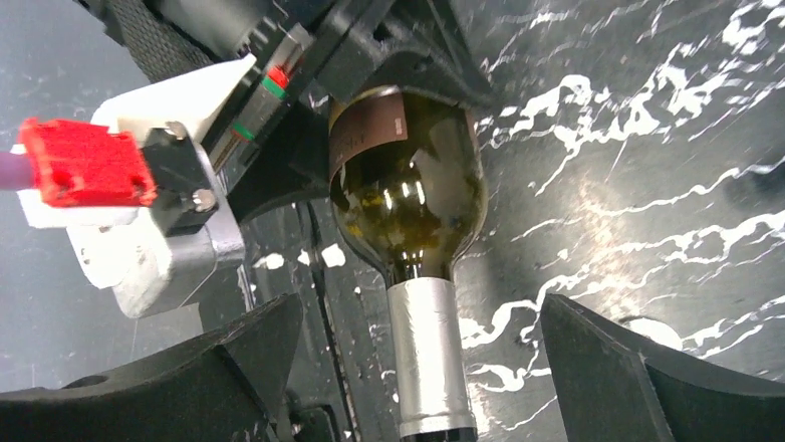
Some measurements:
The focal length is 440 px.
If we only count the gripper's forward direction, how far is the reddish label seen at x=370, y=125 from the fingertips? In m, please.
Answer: Around 0.08 m to go.
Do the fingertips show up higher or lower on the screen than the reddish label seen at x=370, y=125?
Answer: In the picture, the fingertips appear lower than the reddish label seen at x=370, y=125.
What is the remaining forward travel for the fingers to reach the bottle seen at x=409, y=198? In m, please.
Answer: Close to 0.05 m.
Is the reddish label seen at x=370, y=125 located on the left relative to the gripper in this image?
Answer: yes
